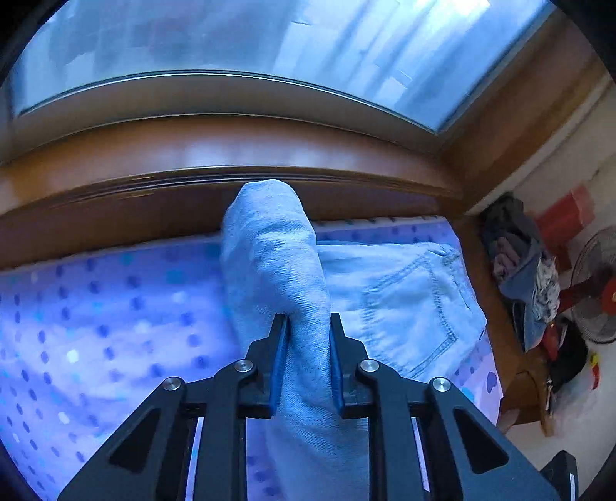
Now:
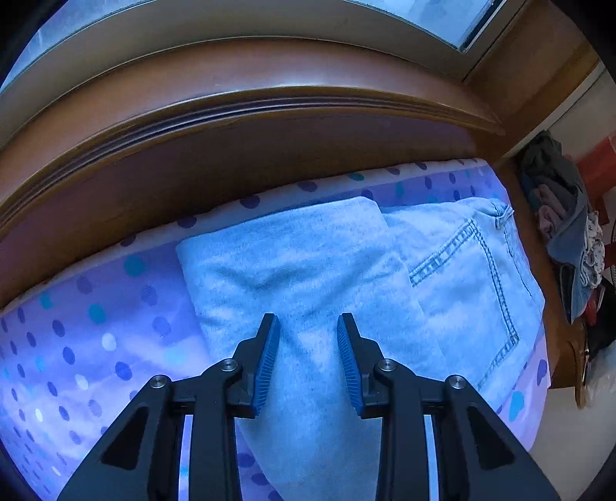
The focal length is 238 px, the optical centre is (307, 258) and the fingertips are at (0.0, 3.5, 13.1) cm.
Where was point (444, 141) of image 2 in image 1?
[411, 203]
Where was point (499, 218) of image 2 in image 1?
[446, 257]
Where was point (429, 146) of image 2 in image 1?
[399, 207]
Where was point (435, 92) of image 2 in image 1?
[407, 170]
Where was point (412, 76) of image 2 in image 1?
[390, 157]
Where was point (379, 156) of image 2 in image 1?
[359, 211]
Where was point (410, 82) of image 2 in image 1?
[388, 163]
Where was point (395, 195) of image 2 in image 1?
[370, 237]
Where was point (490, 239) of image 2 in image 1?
[437, 270]
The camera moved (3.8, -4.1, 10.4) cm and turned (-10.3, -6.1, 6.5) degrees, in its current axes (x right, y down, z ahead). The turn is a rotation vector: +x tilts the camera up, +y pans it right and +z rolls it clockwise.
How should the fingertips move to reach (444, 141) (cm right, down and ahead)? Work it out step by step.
Match in image 1: (411, 203)
Lens distortion: too large to triangulate
Estimated depth ≈ 19.9 cm
Right of the camera ≈ 14.6 cm
Down from the camera ≈ -12.4 cm
From the fingertips = (right, down, depth) − fingertips = (14.6, -12.4, 19.9) − (0.0, 3.5, 13.1) = (14.6, -15.9, 6.8) cm
Between the fingers? no
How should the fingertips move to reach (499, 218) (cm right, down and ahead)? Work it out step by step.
Match in image 1: (446, 257)
Lens distortion: too large to triangulate
Estimated depth ≈ 19.7 cm
Right of the camera ≈ 21.4 cm
Down from the camera ≈ -4.5 cm
From the fingertips = (right, down, depth) − fingertips = (21.4, -4.5, 19.7) − (0.0, 3.5, 13.1) = (21.4, -8.0, 6.6) cm
Between the fingers? no
